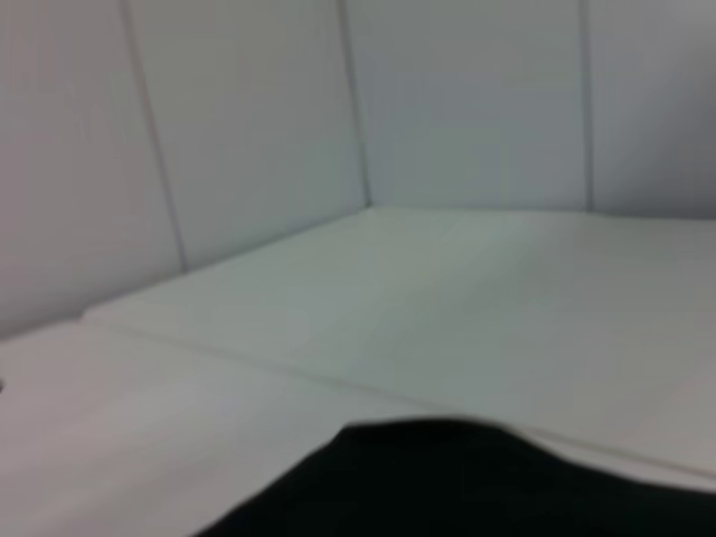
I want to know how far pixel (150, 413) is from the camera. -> It's roughly 0.528 m from the lens.
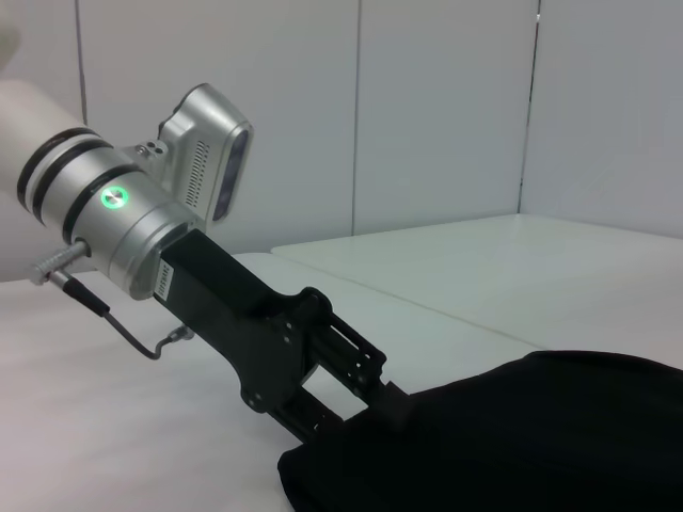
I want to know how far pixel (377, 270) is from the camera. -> It's roughly 0.810 m from the lens.
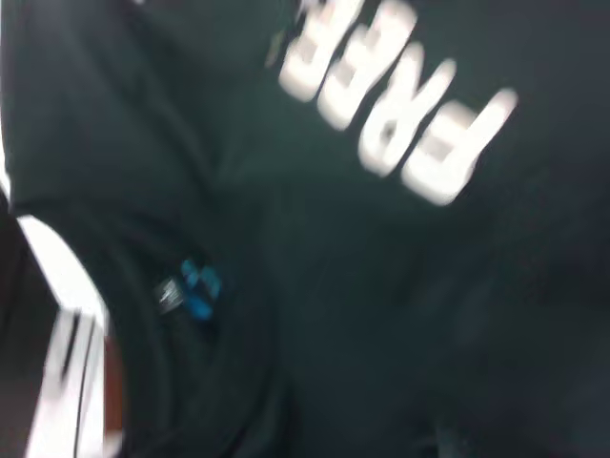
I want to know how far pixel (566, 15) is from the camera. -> It's roughly 0.260 m from the lens.
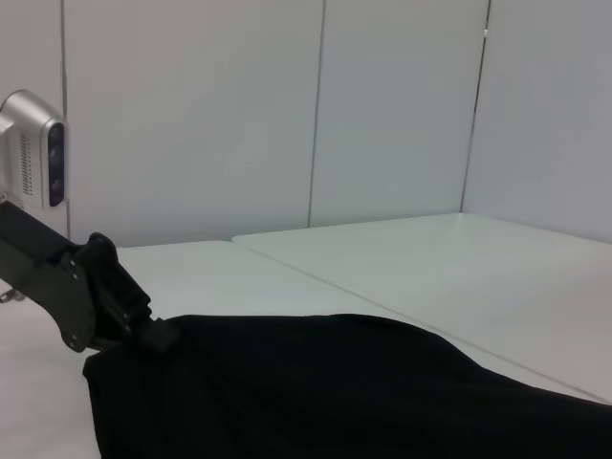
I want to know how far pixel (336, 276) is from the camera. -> It's roughly 0.719 m from the lens.
